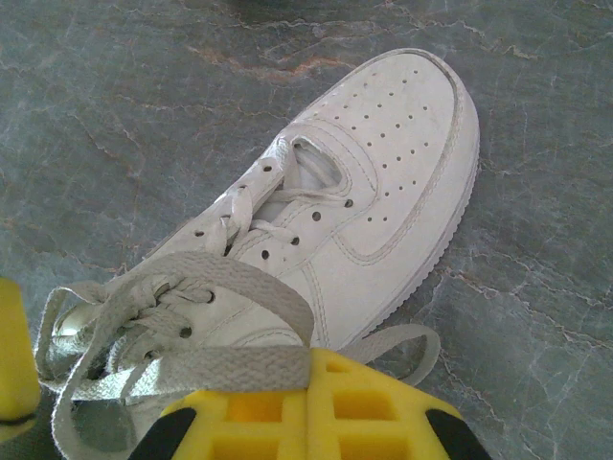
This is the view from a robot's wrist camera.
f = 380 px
(1) Which is at less depth: the sneaker at <383, 172> or point <60, 194>?
Solution: The sneaker at <383, 172>.
(2) Is point <71, 172> out past 150 mm from the camera? True or false?
Solution: True.
(3) Which is the more distant of point <444, 307> and point <166, 244>?
Solution: Point <444, 307>.
(4) Tell me the distance from the viewpoint to point <522, 285>. Give it in millimetres.
Solution: 183 mm.
(5) Point <503, 205> is how far from the camera in millimetres?
Solution: 193 mm.
(6) If you measured straight from the sneaker at <383, 172> to point <507, 271> with a ruler, what would you get in millimetres?
Solution: 89 mm.
